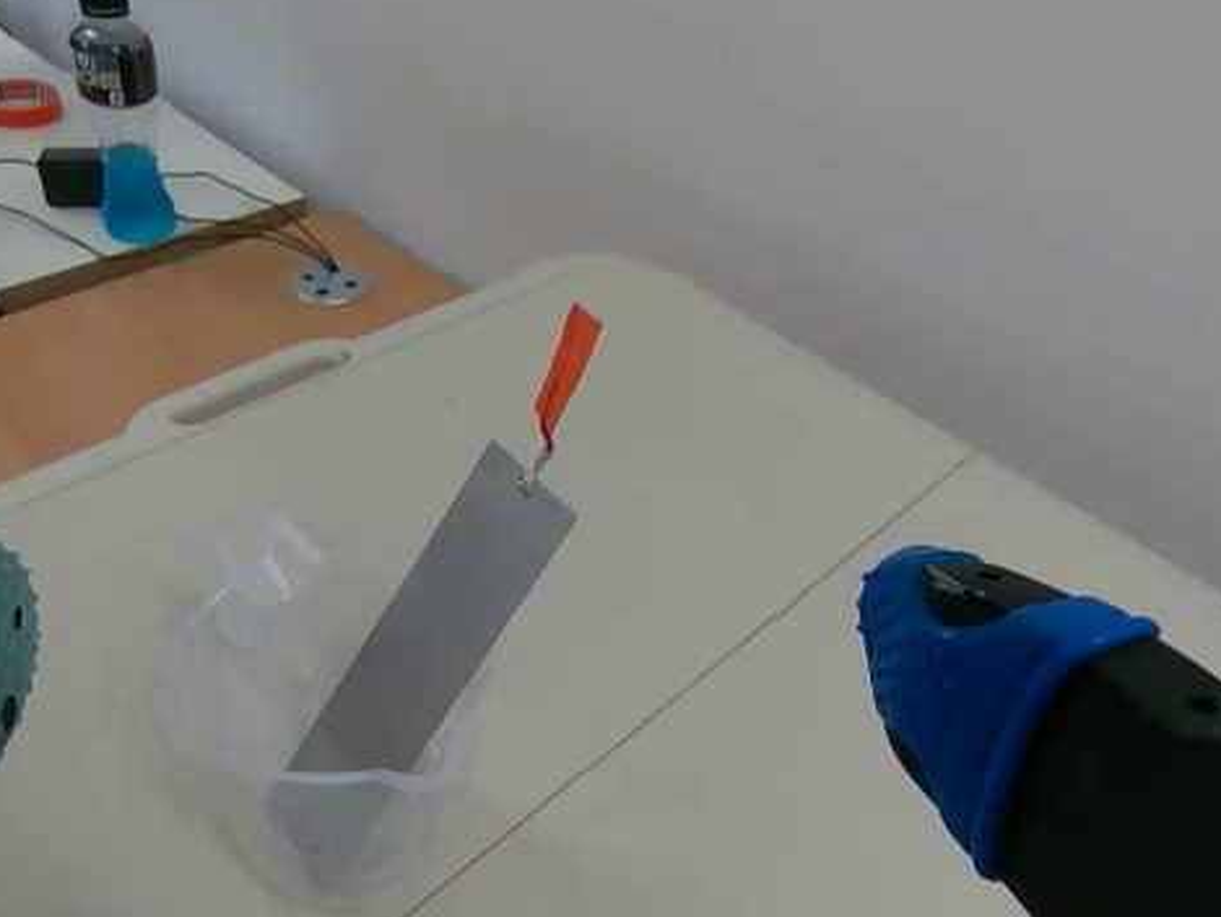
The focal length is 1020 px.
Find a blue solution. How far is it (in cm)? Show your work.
Pixel: (138, 211)
Edge pixels: (138, 144), (138, 242)
Apparent size = 242 − 144 = 98 px
True size ≈ 8.9 cm
Depth = focal length × true size / apparent size = 1020 × 8.9 / 98 = 92.6 cm
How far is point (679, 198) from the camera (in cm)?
76.7
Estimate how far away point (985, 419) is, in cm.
67.7
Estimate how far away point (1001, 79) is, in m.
0.574
